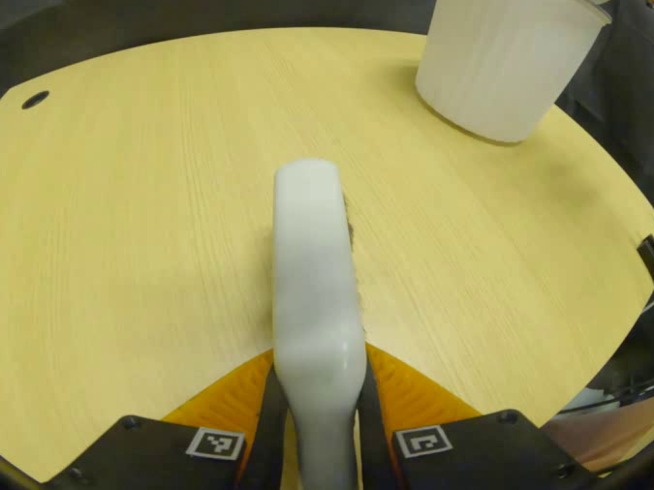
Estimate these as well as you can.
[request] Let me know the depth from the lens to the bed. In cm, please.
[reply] Bed not visible
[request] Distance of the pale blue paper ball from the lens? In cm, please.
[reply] Not in frame
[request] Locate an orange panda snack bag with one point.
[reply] Not in this picture
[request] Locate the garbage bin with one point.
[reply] (507,52)
